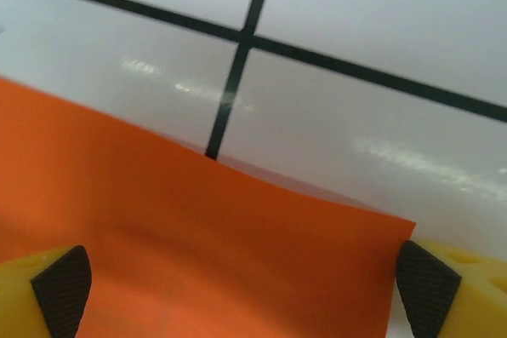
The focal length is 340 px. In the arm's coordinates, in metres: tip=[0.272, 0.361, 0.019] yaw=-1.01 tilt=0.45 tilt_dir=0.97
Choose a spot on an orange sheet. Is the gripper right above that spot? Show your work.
Orange sheet: at (203, 250)
Where the gripper would land: (246, 250)
Gap right in the picture ~ -0.014 m
Gap up in the picture ~ -0.001 m
Picture right, in the arm's axes = (cos(yaw), sin(yaw)) = (cos(-1.01), sin(-1.01)) = (0.532, -0.847)
Picture up, in the arm's axes = (-sin(yaw), cos(yaw)) = (0.847, 0.532)
Move = gap right * picture right + gap up * picture up = -0.014 * (0.532, -0.847) + (-0.001) * (0.847, 0.532) = (-0.008, 0.011) m
Goal = tip + move = (0.272, 0.361) + (-0.008, 0.011) = (0.264, 0.372) m
Length of the move = sqrt((-0.008)**2 + 0.011**2) = 0.014 m
Lined up (within 0.02 m)? 0.014 < 0.02, so yes
